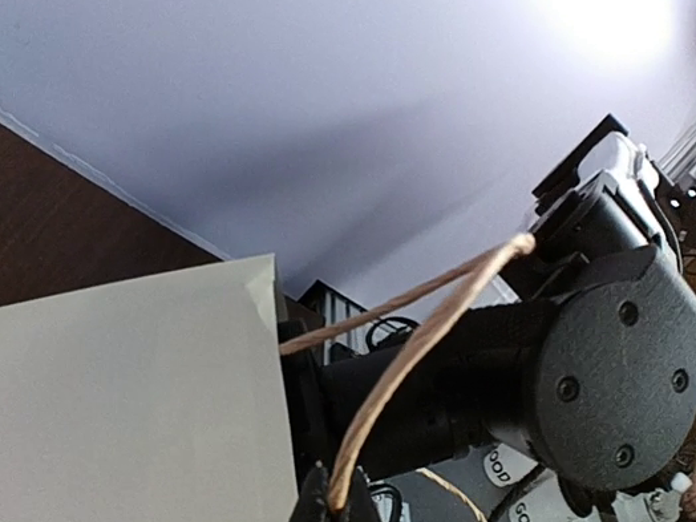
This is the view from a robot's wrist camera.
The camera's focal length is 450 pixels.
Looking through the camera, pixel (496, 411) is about 12.5 centimeters away.
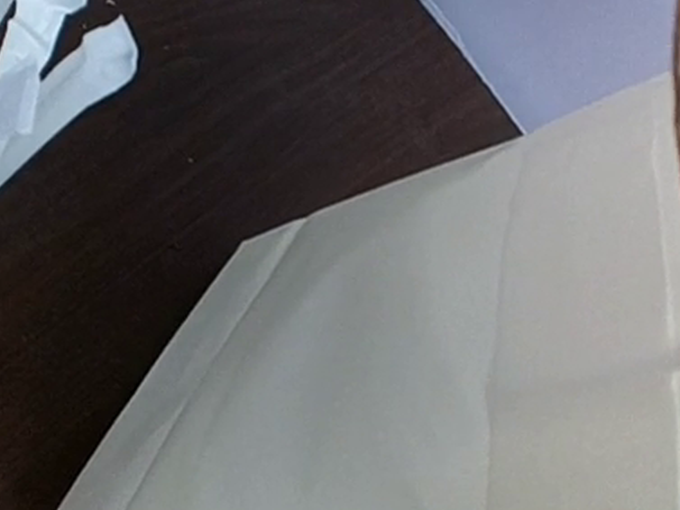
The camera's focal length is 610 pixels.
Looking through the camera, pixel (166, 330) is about 33.4 centimeters away.
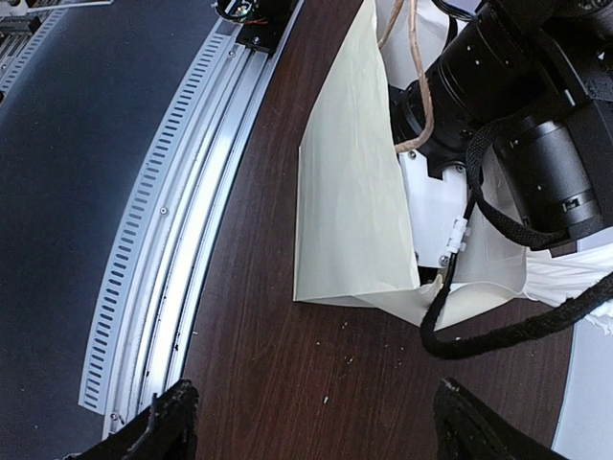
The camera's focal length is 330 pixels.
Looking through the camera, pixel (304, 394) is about 37.2 centimeters away.
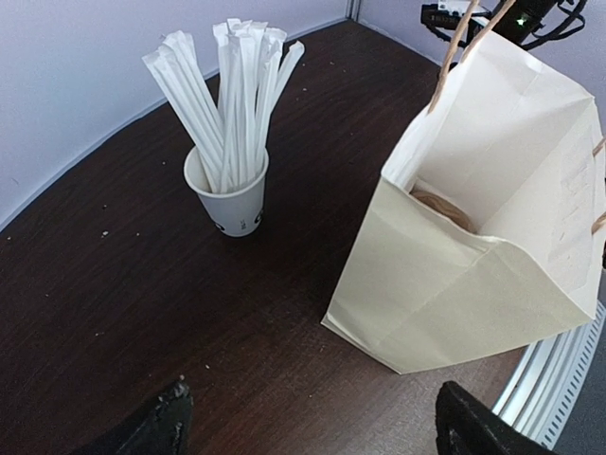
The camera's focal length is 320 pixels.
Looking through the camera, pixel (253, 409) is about 30.5 centimeters away.
